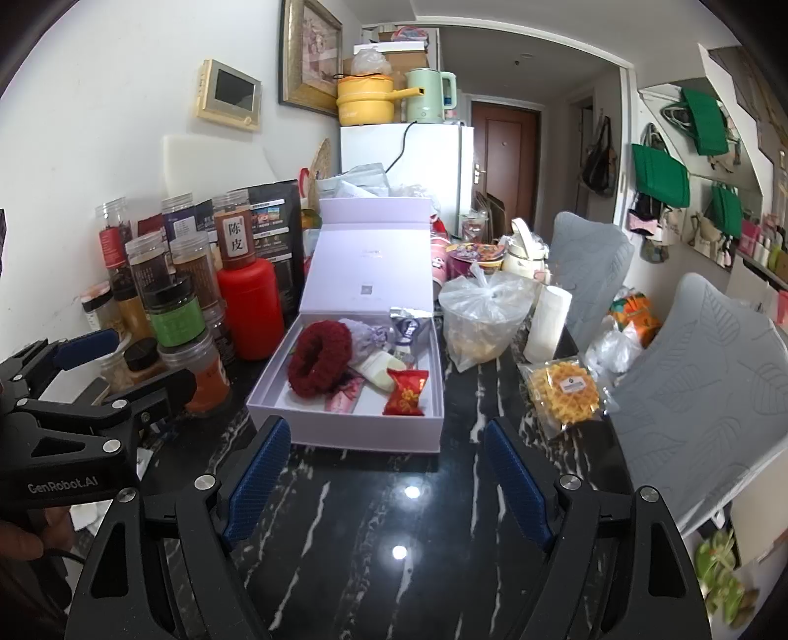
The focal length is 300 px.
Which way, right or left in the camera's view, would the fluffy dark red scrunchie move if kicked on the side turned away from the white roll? right
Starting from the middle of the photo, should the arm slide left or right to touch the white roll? right
